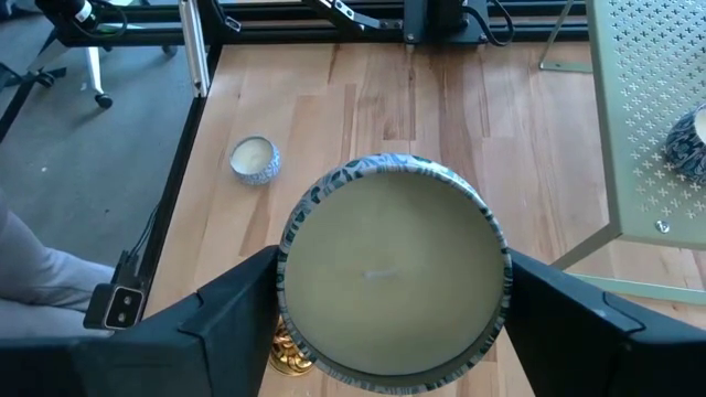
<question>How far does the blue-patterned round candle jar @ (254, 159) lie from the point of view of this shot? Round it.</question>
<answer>0.46 metres.</answer>
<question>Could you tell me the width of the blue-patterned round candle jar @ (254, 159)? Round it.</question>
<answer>0.07 metres.</answer>
